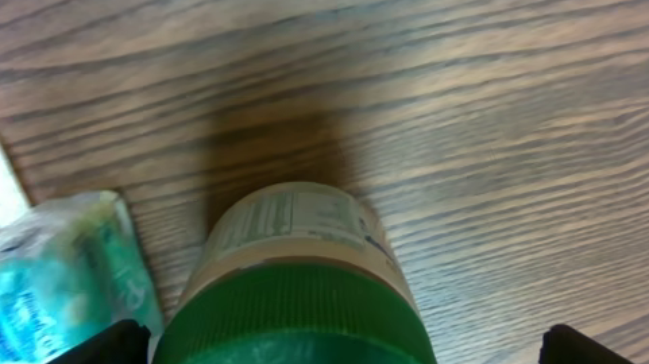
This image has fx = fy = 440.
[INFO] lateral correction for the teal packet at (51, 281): 0.07 meters to the left
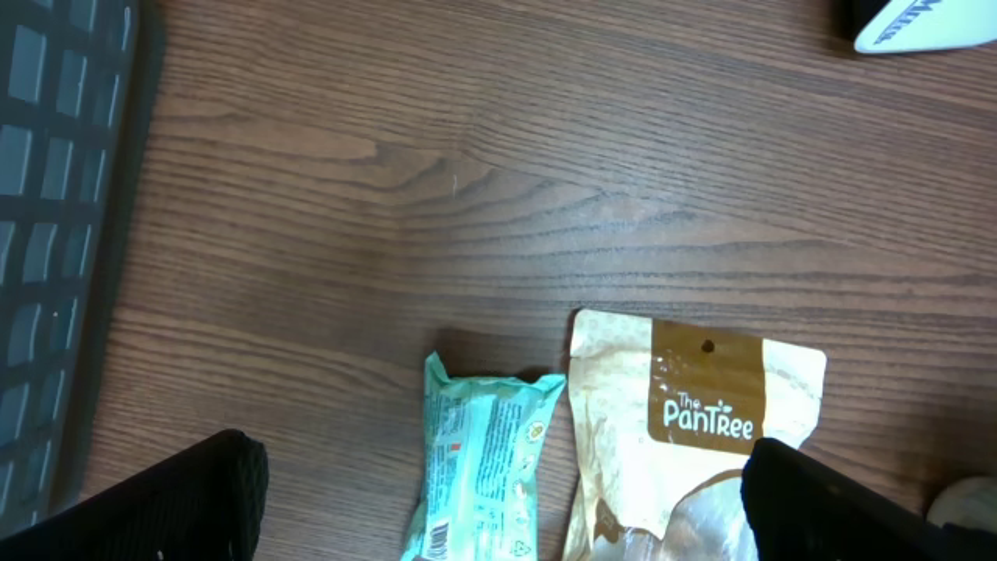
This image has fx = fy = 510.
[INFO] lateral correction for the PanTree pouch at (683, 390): 0.10 meters to the right
